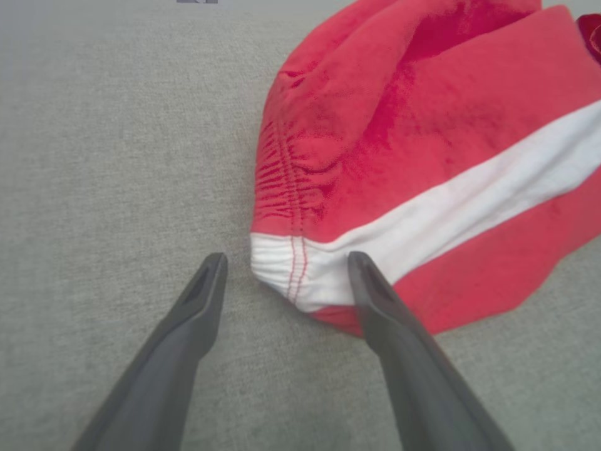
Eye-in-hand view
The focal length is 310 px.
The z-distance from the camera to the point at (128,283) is 10.3 cm.
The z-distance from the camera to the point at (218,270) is 9.2 cm.
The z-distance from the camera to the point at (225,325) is 10.1 cm.
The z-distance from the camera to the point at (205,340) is 7.8 cm.
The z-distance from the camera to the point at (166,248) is 11.3 cm.
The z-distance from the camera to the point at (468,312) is 12.3 cm.
